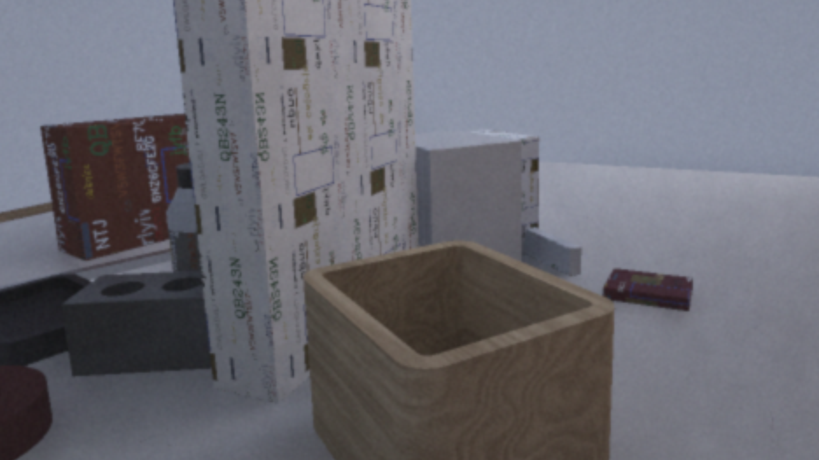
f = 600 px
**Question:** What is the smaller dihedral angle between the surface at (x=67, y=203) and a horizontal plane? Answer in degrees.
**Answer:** 90 deg.

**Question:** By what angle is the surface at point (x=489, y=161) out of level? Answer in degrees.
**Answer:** 90 deg.

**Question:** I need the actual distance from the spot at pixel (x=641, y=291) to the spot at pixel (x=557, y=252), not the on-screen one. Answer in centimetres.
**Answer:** 7.9 cm.

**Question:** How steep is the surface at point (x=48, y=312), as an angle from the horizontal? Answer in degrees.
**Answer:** 0 deg.

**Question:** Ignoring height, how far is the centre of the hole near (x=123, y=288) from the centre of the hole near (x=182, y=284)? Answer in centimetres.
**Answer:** 3.1 cm.

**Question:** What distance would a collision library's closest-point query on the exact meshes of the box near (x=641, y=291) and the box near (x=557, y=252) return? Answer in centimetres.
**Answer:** 2.3 cm.

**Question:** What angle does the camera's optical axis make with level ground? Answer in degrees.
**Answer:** 16 deg.

